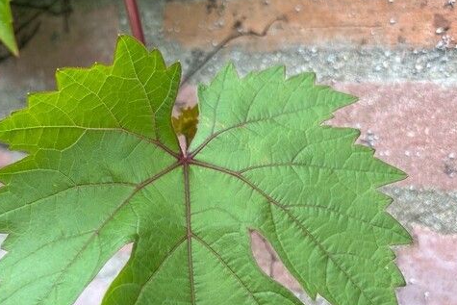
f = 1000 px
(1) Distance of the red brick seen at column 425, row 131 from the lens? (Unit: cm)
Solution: Maybe 53.5 cm.
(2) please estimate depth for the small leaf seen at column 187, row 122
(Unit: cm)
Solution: About 52.7 cm.
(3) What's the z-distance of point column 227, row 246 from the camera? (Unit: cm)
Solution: Somewhere near 47.7 cm.
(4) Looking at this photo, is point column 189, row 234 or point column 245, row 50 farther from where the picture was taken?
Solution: Point column 245, row 50 is farther.
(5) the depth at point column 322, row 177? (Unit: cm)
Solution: 47.8 cm from the camera.
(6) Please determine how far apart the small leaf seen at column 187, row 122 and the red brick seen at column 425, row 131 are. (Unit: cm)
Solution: ~12.8 cm
